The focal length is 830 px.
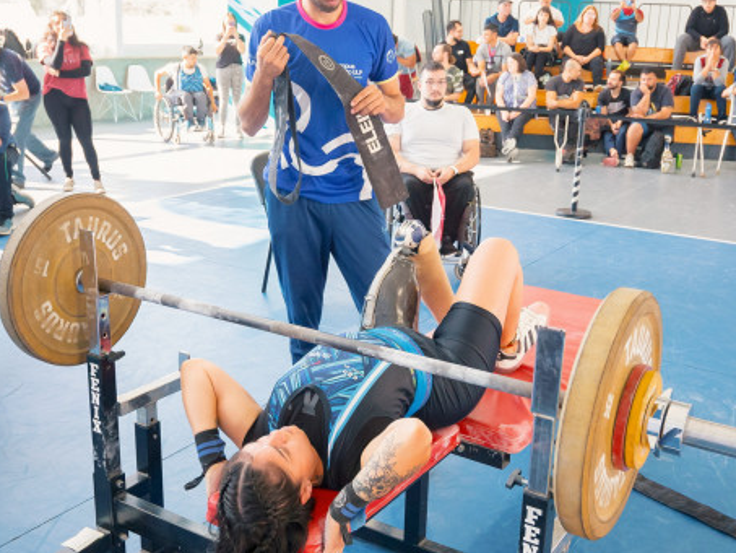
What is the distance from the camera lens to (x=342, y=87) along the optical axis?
2.22m

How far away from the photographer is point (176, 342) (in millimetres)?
3783

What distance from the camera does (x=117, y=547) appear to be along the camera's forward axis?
2155 mm

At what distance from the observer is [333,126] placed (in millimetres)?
2399

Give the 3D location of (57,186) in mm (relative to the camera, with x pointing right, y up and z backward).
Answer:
(-2654, 773, -7139)

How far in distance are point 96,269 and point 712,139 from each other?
31.9ft

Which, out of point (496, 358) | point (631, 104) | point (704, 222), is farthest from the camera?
point (631, 104)

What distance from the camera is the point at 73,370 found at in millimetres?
3484

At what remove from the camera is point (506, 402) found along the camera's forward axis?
2.26 m

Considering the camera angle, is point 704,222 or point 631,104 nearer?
point 704,222

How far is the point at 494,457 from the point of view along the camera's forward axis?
2.07 metres

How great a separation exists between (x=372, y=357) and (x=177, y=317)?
2.55 m

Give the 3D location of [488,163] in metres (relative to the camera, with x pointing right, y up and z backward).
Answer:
(1.38, 1.29, -9.45)

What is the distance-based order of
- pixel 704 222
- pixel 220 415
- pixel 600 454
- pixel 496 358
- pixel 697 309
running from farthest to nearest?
pixel 704 222 > pixel 697 309 > pixel 496 358 > pixel 220 415 > pixel 600 454

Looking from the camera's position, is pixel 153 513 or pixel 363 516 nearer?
pixel 363 516

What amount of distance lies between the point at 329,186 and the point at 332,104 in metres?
0.23

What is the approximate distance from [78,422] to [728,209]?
5933 millimetres

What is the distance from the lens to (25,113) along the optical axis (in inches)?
270

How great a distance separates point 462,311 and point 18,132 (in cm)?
582

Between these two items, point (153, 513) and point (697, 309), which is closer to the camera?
point (153, 513)

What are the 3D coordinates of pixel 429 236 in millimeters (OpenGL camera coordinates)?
(185, 119, -2477)

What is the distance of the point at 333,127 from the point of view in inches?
94.5

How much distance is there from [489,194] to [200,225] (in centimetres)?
277
